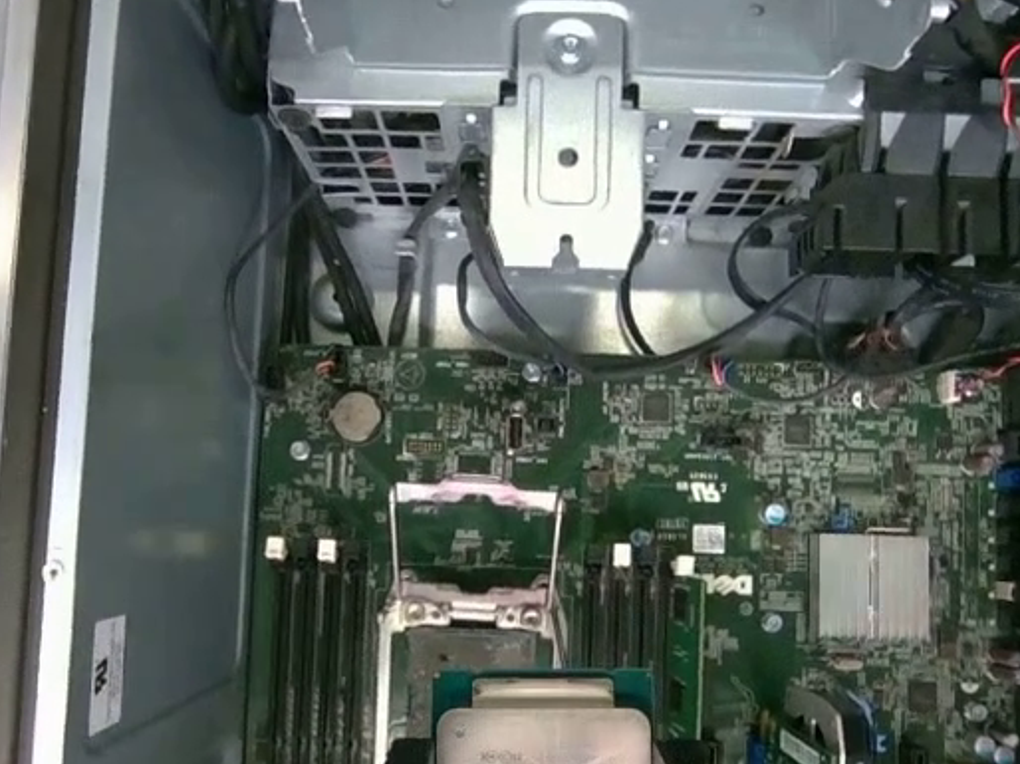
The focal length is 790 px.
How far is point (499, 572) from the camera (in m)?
0.32
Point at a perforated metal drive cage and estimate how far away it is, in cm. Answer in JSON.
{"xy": [687, 98], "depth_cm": 25.2}
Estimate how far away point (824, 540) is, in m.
0.31
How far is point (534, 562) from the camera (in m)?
0.32
